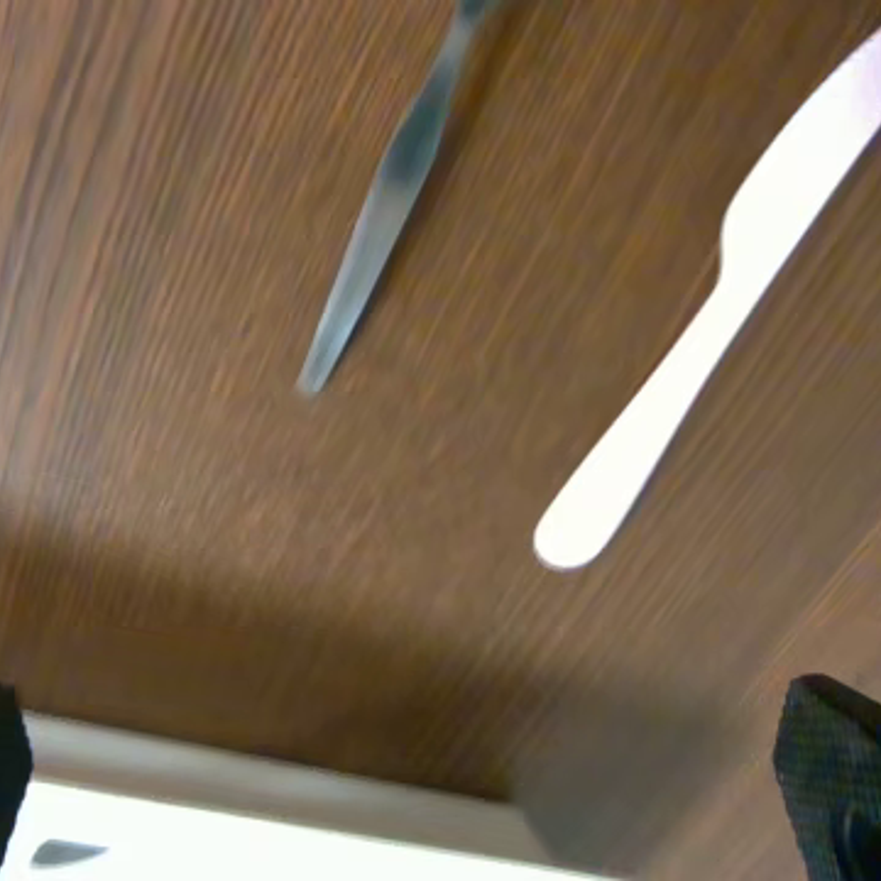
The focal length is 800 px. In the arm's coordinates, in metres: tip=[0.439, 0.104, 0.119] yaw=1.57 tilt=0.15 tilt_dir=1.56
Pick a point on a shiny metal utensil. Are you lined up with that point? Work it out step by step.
Shiny metal utensil: at (414, 145)
Spot straight below the gripper: (331, 354)
Gap right in the picture ≈ 0.021 m
Gap up in the picture ≈ 0.052 m
Picture right, in the arm's axes = (cos(yaw), sin(yaw)) = (cos(1.57), sin(1.57)) = (0.001, 1.000)
Picture up, in the arm's axes = (-sin(yaw), cos(yaw)) = (-1.000, 0.001)
Move = gap right · picture right + gap up · picture up = 0.021 · (0.001, 1.000) + 0.052 · (-1.000, 0.001) = (-0.052, 0.021) m
Target = tip + move = (0.439, 0.104) + (-0.052, 0.021) = (0.387, 0.125) m
Length of the move = √((-0.052)² + 0.021²) = 0.056 m
Lined up (within 0.02 m)? 0.056 ≥ 0.02, so no
